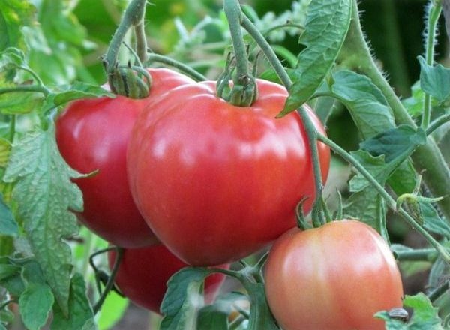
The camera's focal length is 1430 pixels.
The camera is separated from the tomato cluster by 704mm.
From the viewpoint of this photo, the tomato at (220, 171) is 700mm away.
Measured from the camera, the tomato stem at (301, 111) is 720mm away.
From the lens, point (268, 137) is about 708mm away.
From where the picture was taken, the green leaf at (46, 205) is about 734mm away.
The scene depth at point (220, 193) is 703mm.
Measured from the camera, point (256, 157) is 703mm away.
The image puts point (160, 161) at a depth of 711mm.
